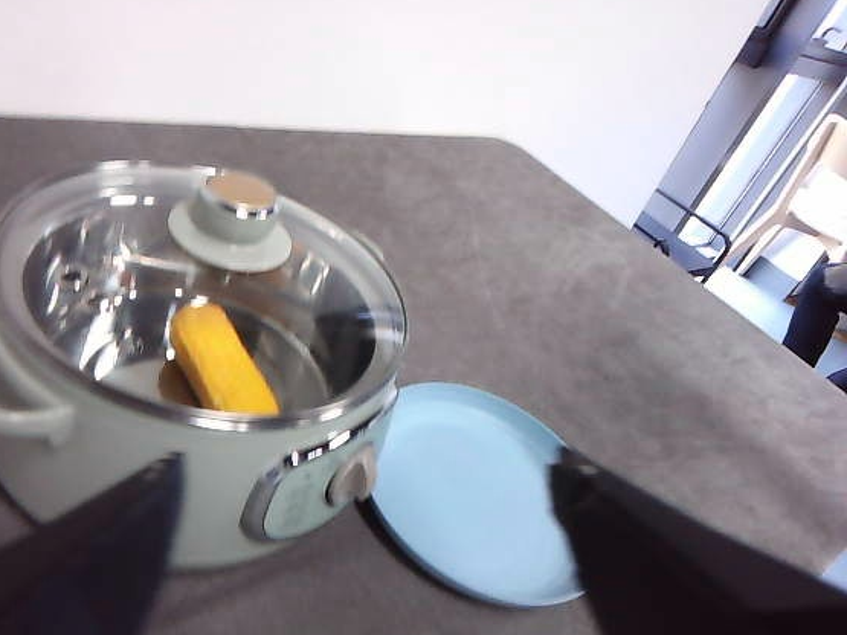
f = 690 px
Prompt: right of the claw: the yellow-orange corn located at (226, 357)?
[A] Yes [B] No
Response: [B] No

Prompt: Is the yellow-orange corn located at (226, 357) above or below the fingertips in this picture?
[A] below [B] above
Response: [B] above

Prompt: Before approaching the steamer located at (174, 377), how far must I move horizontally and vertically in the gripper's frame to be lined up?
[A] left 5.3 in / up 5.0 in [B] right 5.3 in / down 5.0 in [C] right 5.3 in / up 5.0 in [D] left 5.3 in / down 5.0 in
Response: [D] left 5.3 in / down 5.0 in

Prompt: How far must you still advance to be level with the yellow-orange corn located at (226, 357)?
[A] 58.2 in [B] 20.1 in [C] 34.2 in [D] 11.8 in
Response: [D] 11.8 in

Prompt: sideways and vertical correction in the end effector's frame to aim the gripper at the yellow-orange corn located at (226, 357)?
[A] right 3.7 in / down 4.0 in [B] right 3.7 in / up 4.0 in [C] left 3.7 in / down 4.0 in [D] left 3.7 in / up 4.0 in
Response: [C] left 3.7 in / down 4.0 in

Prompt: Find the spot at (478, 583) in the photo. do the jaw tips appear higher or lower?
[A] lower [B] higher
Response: [B] higher

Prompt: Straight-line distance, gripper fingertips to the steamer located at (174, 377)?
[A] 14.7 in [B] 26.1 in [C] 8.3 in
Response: [A] 14.7 in

